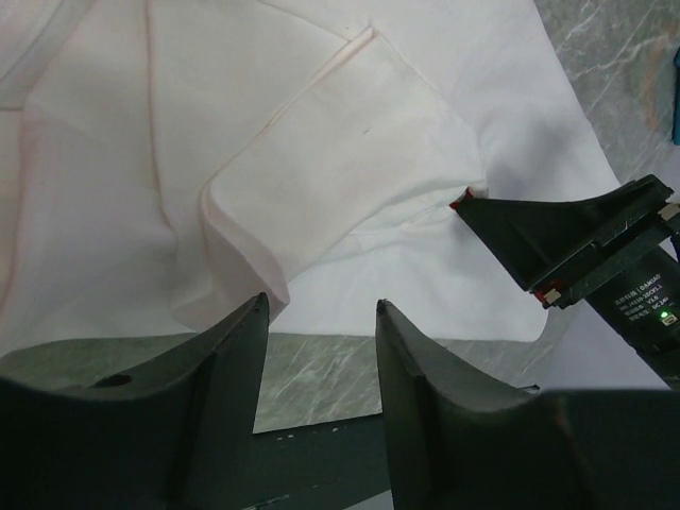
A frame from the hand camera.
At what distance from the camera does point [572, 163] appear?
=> 0.437 m
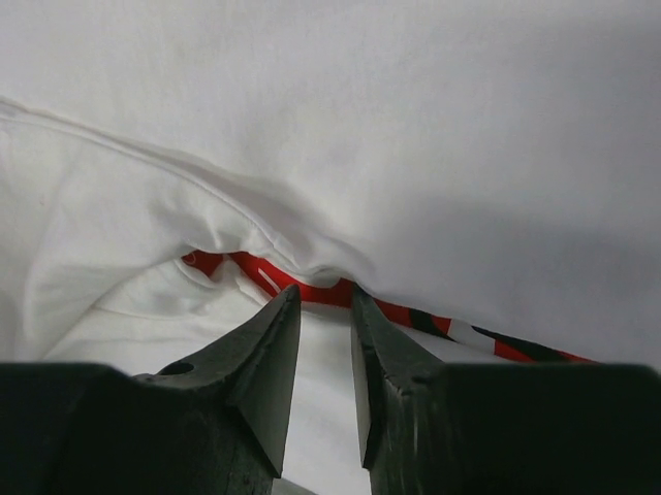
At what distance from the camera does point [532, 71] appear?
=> 0.101 m
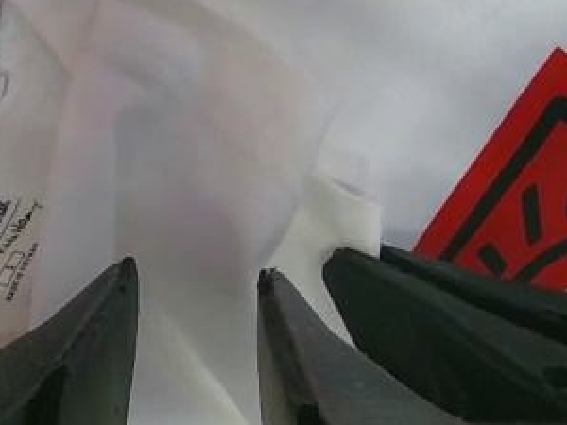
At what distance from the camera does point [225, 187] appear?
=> 0.189 m
